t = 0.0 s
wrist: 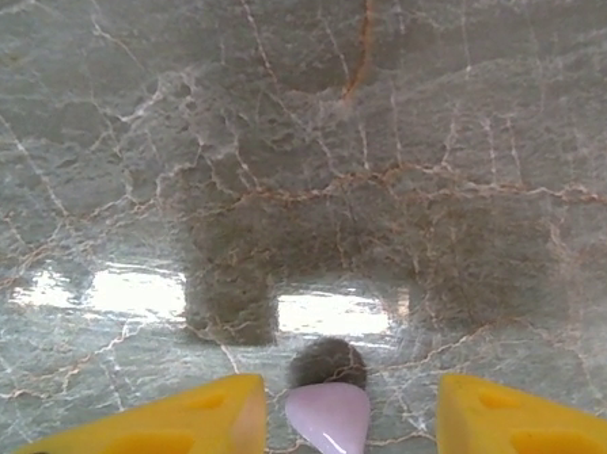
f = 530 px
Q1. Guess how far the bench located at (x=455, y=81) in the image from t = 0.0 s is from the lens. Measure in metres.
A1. about 0.086 meters

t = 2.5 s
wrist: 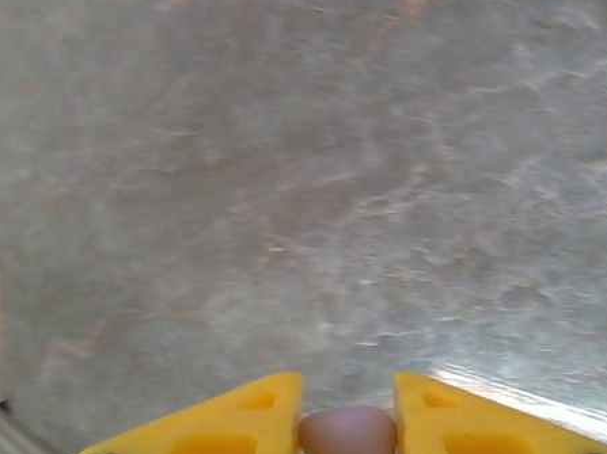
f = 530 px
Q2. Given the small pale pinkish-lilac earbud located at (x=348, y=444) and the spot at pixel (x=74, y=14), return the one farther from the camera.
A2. the spot at pixel (x=74, y=14)

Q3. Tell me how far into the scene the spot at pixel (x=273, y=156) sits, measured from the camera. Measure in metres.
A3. about 0.284 meters

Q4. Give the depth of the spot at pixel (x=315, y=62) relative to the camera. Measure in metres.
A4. about 0.253 meters

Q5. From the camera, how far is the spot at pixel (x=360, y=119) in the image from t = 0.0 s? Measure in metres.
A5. about 0.090 meters

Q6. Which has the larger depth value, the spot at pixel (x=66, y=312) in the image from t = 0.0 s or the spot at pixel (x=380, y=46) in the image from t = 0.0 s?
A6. the spot at pixel (x=66, y=312) in the image from t = 0.0 s

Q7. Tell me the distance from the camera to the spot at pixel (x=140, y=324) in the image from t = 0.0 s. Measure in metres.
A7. about 0.107 meters

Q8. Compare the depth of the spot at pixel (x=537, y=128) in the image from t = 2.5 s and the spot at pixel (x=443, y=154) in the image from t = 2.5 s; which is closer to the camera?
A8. the spot at pixel (x=537, y=128) in the image from t = 2.5 s

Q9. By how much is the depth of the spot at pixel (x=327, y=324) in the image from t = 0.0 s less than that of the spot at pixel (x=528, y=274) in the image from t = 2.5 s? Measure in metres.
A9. 0.092 meters

